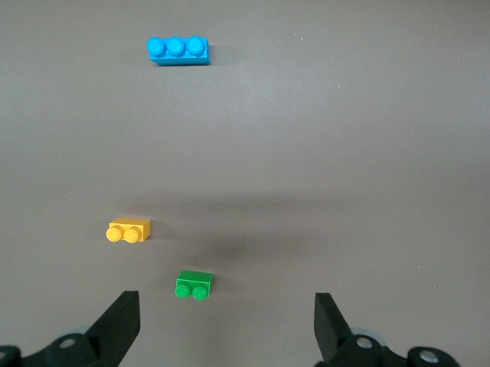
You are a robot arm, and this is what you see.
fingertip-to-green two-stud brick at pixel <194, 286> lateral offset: left: 9 cm
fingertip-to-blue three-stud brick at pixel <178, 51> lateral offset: left: 10 cm
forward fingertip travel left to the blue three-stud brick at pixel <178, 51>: 33 cm
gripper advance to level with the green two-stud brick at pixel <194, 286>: 37 cm
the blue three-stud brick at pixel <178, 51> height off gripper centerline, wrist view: up: 25 cm
